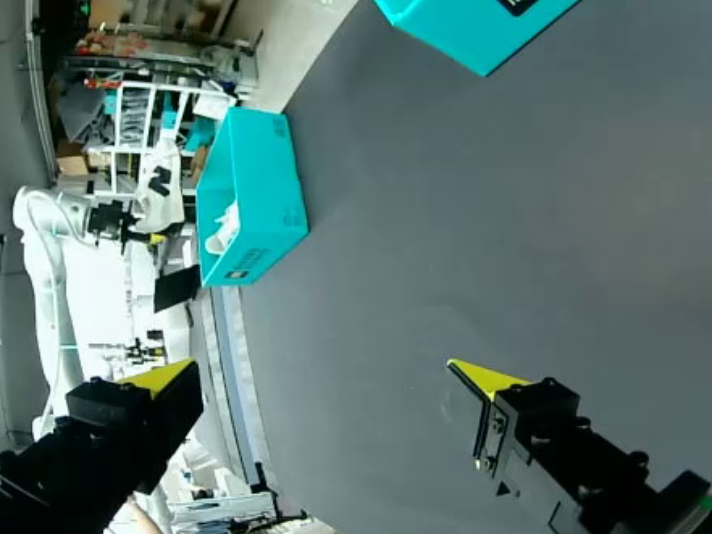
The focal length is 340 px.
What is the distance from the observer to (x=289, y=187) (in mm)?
652

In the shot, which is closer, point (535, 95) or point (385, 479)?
point (535, 95)

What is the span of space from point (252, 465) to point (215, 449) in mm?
584

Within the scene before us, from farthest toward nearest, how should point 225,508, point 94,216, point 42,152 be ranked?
point 42,152 → point 225,508 → point 94,216

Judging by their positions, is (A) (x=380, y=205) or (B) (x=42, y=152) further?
(B) (x=42, y=152)

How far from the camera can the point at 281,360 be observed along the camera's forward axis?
0.772 metres

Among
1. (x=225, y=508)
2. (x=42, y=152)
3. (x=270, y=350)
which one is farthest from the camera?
(x=42, y=152)

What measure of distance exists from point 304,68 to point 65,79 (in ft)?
8.401

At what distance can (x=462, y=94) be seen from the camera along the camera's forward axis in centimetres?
34.8

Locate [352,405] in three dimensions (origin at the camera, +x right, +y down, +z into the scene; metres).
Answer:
(-0.002, 0.239, 0.550)

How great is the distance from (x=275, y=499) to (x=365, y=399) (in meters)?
1.860

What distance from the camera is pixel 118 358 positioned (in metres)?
1.412

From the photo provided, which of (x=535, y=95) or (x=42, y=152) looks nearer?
(x=535, y=95)

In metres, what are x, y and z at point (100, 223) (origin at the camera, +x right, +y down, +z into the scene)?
(-0.556, -0.087, 0.586)

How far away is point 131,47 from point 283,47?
152.3 cm

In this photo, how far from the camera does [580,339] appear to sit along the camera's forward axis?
26.1cm

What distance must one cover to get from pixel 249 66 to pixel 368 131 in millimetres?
3254

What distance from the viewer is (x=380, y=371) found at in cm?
49.1

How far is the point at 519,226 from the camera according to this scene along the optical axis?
313mm

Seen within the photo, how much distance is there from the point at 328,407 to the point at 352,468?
0.131m

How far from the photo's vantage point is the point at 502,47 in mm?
274

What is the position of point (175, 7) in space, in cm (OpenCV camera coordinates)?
(-270.3, -398.6, 351.3)

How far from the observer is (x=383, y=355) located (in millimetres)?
487
